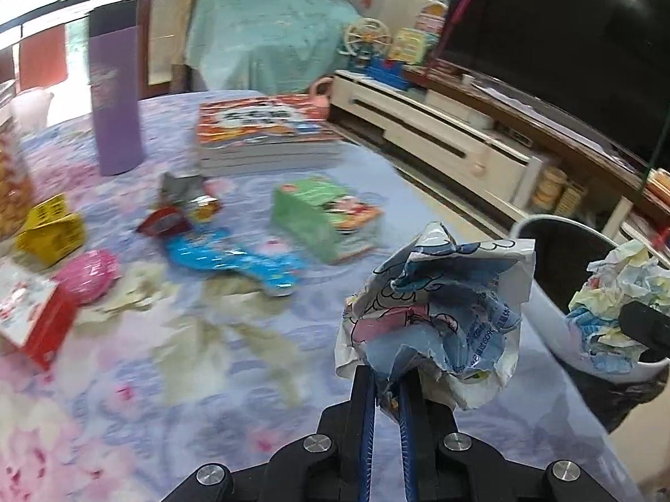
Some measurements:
Reading the scene left to right like a line of text, which comes first, the purple bottle at (108, 116) or the TV at (580, 34)?
the purple bottle
Listing them right to left as the camera sees them, which should I name first, the TV at (580, 34) or the green packet at (325, 219)?
the TV
Which way, right or left, would the green packet at (325, 219) travel in the picture if someone kicked it straight at the purple bottle at (108, 116)?
left
